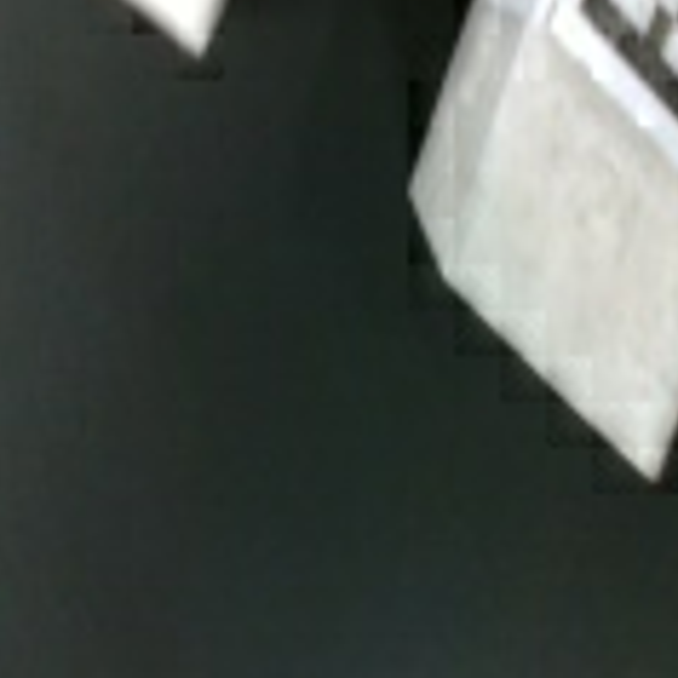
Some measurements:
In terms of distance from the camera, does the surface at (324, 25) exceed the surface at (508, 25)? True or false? true
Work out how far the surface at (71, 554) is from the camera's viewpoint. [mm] About 136 mm from the camera.
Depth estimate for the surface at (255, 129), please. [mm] 129 mm or so.
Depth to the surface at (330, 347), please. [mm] Depth: 134 mm.
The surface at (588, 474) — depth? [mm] I'd say 139 mm.
